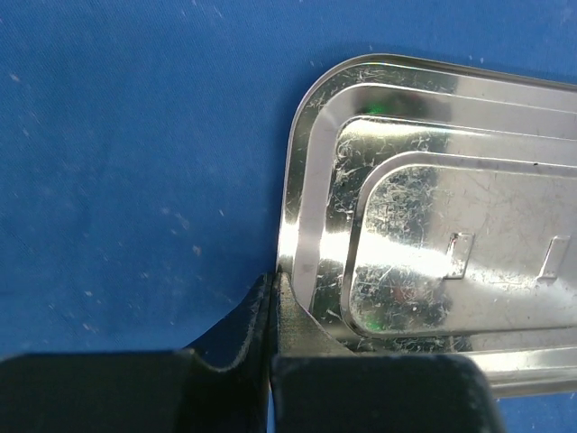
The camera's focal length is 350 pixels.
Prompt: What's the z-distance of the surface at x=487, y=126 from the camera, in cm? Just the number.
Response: 14.7

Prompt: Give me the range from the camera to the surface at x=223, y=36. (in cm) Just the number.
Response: 12.0

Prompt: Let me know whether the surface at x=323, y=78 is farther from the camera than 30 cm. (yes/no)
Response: No.

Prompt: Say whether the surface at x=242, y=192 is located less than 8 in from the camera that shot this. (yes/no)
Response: Yes.

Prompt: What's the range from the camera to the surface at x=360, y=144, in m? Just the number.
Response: 0.139

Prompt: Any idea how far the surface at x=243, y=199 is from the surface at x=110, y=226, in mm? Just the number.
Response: 51

